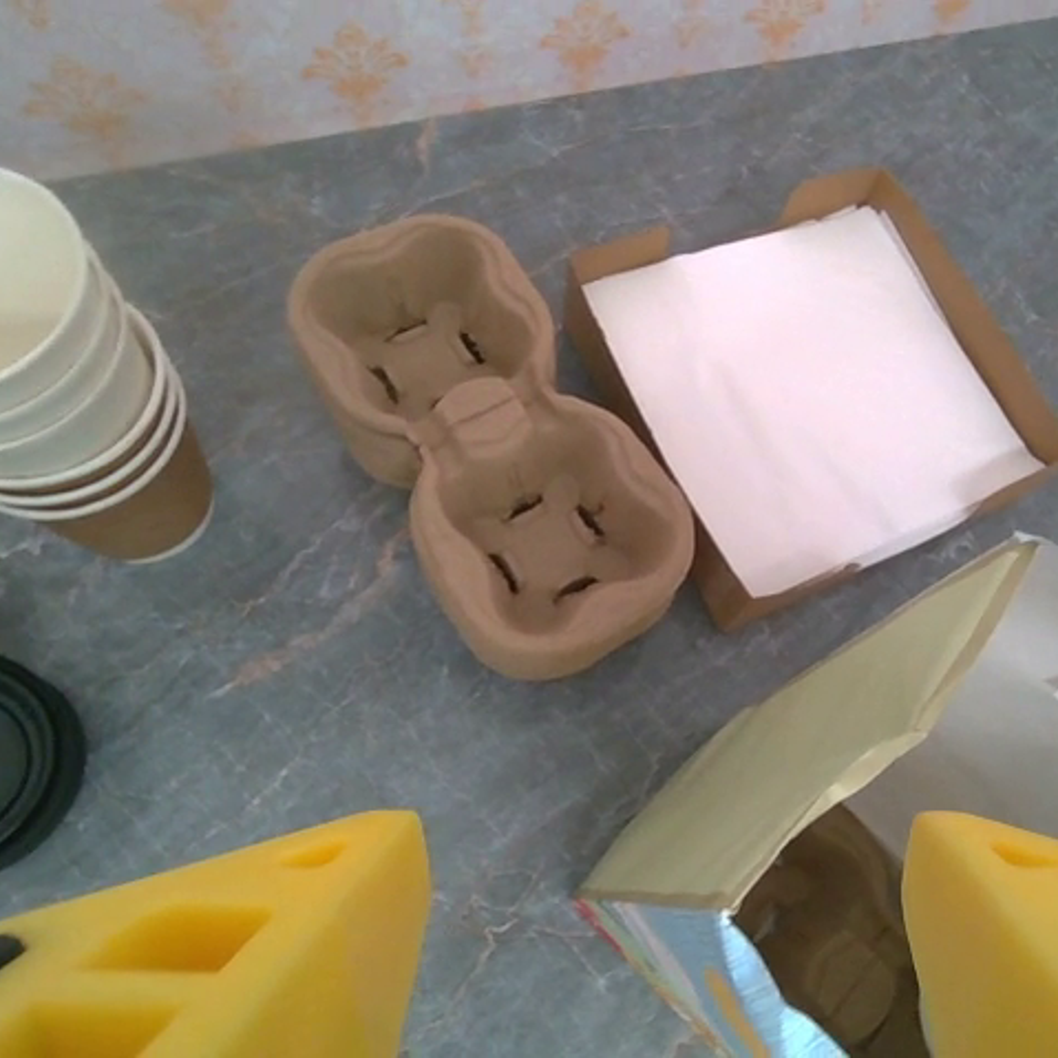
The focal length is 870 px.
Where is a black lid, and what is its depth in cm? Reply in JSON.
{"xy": [18, 732], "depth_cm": 34.6}
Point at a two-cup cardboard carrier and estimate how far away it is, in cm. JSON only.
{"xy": [548, 526], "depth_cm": 40.1}
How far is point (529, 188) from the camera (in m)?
0.537
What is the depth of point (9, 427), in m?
0.274
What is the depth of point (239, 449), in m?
0.445
